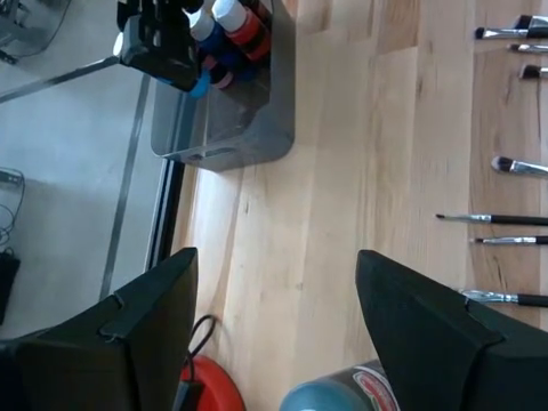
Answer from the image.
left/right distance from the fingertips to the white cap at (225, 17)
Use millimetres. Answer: left by 29
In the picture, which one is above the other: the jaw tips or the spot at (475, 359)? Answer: The jaw tips.
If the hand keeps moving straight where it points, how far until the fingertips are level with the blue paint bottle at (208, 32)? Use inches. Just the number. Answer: 12.6
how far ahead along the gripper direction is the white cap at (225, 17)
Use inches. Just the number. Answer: 11.5
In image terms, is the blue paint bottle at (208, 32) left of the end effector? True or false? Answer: True.
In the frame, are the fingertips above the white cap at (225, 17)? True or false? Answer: False.
